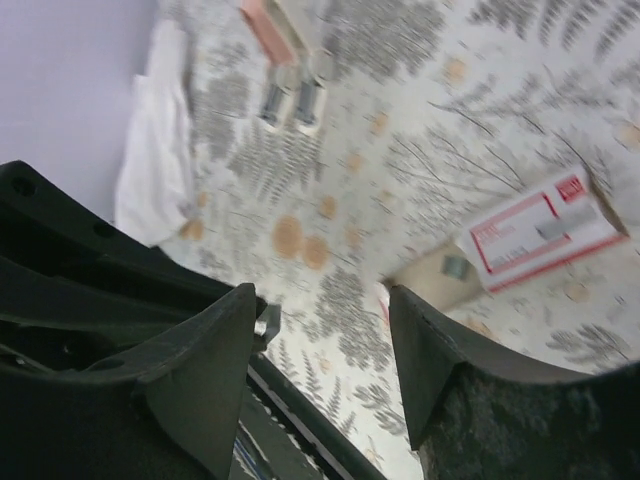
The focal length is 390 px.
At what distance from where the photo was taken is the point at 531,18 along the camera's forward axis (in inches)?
8.32

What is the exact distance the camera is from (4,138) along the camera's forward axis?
23.89 inches

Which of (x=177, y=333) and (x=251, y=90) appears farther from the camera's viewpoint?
(x=251, y=90)

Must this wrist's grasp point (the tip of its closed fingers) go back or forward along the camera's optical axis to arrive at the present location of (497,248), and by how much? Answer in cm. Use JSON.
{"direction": "forward", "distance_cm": 5.7}

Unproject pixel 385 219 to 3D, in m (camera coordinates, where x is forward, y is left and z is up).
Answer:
(0.277, -0.044, 0.018)

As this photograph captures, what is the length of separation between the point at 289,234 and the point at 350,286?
8.6cm

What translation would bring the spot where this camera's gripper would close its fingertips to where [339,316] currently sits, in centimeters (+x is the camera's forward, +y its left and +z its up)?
(15.5, -1.3, -3.7)

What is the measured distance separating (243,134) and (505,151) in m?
0.28

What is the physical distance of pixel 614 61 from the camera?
184 mm

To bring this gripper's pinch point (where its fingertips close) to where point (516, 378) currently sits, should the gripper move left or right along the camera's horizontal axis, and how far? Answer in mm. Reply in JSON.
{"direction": "right", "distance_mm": 30}

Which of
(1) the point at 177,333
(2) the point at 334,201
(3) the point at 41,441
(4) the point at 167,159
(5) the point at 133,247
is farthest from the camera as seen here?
(4) the point at 167,159

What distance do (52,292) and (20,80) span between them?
63.9 centimetres

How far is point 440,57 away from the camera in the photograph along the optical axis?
25.1cm

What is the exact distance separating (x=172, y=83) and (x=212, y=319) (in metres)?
0.50

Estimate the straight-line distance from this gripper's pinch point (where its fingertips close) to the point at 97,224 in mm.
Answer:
103

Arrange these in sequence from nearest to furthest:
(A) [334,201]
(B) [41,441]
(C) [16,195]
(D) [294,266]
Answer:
(B) [41,441]
(C) [16,195]
(A) [334,201]
(D) [294,266]

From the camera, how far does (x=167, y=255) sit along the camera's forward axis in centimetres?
54.6

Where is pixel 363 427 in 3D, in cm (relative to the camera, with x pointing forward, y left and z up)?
(28.2, -2.9, -13.2)

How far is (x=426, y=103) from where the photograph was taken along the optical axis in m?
0.26

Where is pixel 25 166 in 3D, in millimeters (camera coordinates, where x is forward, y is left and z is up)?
(156, 120, 31)

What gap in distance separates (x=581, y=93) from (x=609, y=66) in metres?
0.01

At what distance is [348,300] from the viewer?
0.979ft

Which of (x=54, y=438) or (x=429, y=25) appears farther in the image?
(x=429, y=25)

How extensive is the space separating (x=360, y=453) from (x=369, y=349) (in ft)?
0.25

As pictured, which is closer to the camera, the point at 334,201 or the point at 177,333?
the point at 177,333

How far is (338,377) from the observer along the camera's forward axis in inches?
11.91

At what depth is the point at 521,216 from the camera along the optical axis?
0.20 m
